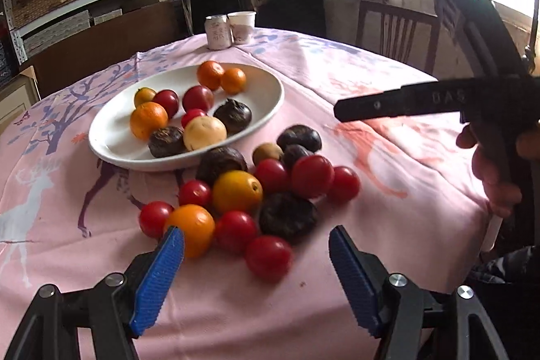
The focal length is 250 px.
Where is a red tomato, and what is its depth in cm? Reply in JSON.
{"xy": [312, 173], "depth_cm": 16.9}
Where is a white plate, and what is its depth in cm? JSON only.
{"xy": [112, 142], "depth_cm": 28.3}
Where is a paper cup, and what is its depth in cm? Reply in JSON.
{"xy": [242, 21], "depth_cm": 57.0}
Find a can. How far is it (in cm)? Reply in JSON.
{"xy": [217, 25], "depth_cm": 55.9}
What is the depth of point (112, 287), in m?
0.07
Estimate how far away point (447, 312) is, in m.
0.06
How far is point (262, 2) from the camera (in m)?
1.27
